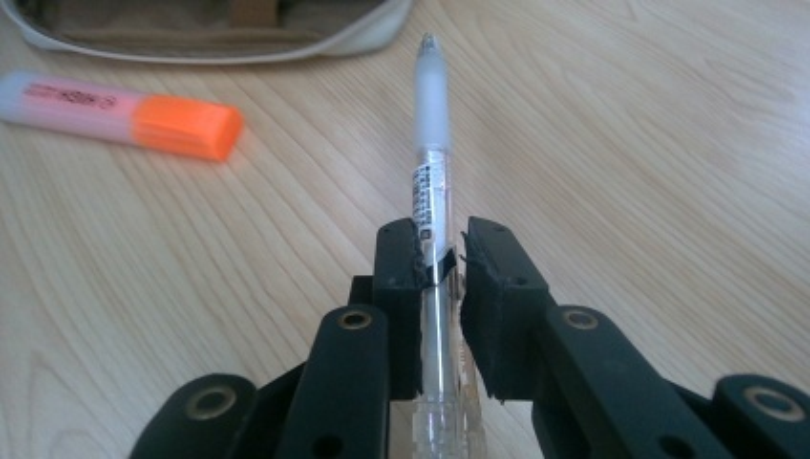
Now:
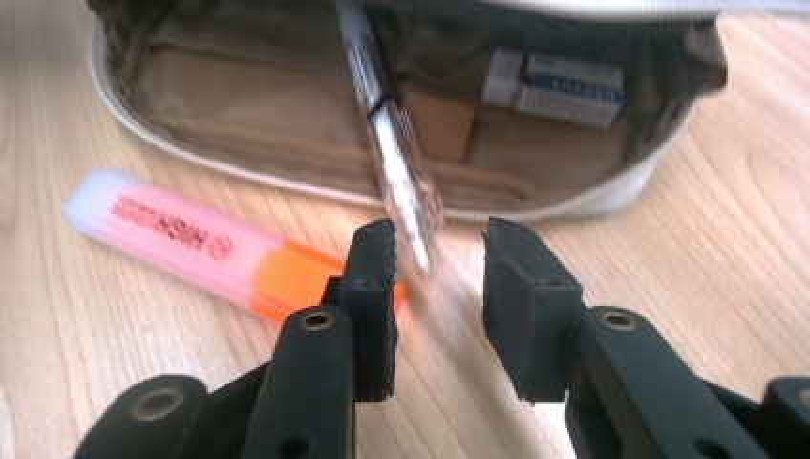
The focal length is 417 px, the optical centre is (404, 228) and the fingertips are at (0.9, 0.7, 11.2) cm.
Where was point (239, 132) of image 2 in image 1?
[122, 35]
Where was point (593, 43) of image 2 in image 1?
out of view
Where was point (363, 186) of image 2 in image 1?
[211, 53]
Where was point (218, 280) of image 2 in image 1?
[107, 122]
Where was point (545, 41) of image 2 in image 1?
out of view
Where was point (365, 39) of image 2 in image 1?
out of view
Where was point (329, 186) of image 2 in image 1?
[186, 56]
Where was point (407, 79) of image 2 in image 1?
out of view
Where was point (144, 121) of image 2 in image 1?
[49, 34]
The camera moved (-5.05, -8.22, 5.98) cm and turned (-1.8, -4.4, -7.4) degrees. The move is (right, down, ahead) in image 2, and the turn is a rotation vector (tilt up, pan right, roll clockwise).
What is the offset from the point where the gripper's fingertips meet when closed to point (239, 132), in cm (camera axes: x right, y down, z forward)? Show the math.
Same point in image 1: (122, 35)
Lens distortion: small
With the camera's turn undone = (122, 35) rotated by (1.8, 4.4, 7.4) degrees = (189, -4)
Disparity in y = -4 − 132 = -136 px
Pixels from centre = -4 − 228 = -232 px
Depth = (focal length × move down − pixels from centre × move ahead) / disparity = (417 × (-8.22) − (-232) × 5.98) / (-136) = (-3427.74 − (-1387.36)) / (-136) = -2040.38 / (-136) = 15.0 cm
Right of the camera = (x − centre x) × depth / focal length = (239 − 404) × 15.0 / 417 = -5.9 cm
Down from the camera = (y − centre y) × depth / focal length = (132 − 228) × 15.0 / 417 = -3.5 cm
From the fingertips = (right, down, depth) − fingertips = (-5.9, -3.5, 15.0) − (0.9, 0.7, 11.2) = (-6.8, -4.2, 3.8) cm
Would the fingertips close on that exact spot? no
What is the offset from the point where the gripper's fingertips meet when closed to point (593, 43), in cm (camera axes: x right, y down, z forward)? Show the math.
Same point in image 1: out of view, so can't triangulate
Depth by eye ≈ 13.7 cm
Right of the camera ≈ 6.3 cm
Down from the camera ≈ -6.2 cm
From the fingertips = (right, down, depth) − fingertips = (6.3, -6.2, 13.7) − (0.9, 0.7, 11.2) = (5.4, -6.9, 2.5) cm
Would the fingertips close on that exact spot? no
